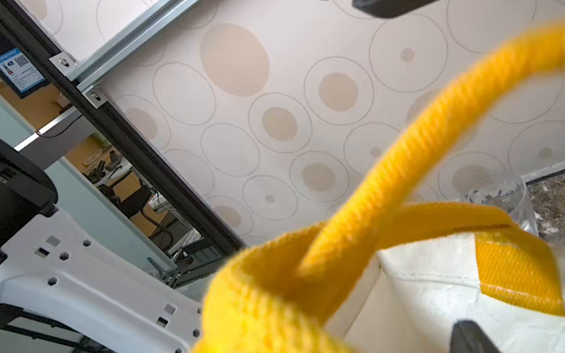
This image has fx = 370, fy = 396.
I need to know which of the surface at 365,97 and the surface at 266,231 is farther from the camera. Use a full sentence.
When the surface at 365,97 and the surface at 266,231 are compared by camera distance, the farther is the surface at 266,231.
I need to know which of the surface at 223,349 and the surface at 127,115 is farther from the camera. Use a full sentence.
When the surface at 223,349 and the surface at 127,115 are compared by camera distance, the farther is the surface at 127,115.
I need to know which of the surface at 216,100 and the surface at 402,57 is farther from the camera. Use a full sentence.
When the surface at 216,100 and the surface at 402,57 are compared by camera distance, the farther is the surface at 216,100.
